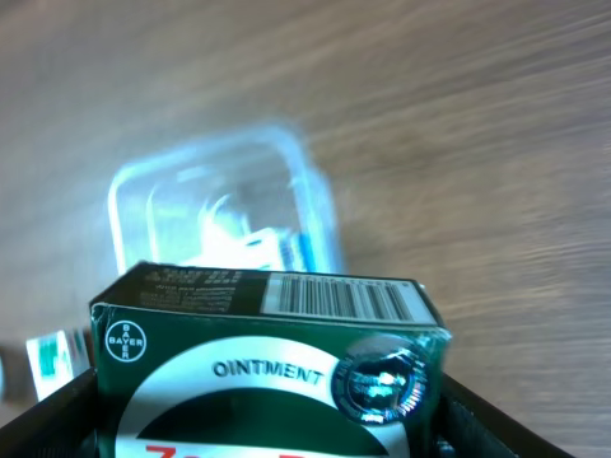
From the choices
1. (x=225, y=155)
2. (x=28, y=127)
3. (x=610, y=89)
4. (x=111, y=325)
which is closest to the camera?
(x=111, y=325)

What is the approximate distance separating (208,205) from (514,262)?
0.767ft

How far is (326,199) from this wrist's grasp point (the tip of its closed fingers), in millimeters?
233

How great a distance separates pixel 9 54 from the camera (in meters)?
0.42

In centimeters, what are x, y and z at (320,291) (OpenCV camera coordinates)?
(0.3, 1.3, 8.3)

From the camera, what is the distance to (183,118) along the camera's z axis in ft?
1.16

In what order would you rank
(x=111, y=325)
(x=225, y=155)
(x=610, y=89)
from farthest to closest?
1. (x=225, y=155)
2. (x=610, y=89)
3. (x=111, y=325)

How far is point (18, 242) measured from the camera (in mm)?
408

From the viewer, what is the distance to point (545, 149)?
0.917ft

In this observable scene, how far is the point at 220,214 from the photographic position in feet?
1.12

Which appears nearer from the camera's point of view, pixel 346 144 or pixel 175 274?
pixel 175 274

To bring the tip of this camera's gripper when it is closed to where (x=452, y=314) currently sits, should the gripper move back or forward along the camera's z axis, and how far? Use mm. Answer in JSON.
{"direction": "forward", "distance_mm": 199}

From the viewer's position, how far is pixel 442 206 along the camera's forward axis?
29.6 centimetres

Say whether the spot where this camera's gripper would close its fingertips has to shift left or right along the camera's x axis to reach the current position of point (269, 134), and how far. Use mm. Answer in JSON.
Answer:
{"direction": "left", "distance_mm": 22}

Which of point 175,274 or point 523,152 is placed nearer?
point 175,274

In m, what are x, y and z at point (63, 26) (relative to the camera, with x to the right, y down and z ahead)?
(-0.245, -0.206, 0.396)

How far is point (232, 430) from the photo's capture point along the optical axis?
0.08m

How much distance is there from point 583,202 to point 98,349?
0.29m

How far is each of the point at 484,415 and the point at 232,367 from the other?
0.04 meters

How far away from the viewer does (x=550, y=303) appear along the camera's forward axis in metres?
0.28

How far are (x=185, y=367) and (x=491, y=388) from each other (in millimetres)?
271

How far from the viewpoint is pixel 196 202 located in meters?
0.35

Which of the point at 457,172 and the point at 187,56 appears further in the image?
the point at 187,56

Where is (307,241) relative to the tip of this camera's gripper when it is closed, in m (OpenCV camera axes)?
(0.008, -0.025, 0.223)

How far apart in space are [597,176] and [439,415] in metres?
0.26

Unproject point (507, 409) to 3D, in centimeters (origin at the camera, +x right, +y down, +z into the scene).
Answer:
(13.3, 11.9, 28.3)

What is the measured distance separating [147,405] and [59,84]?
42.8cm
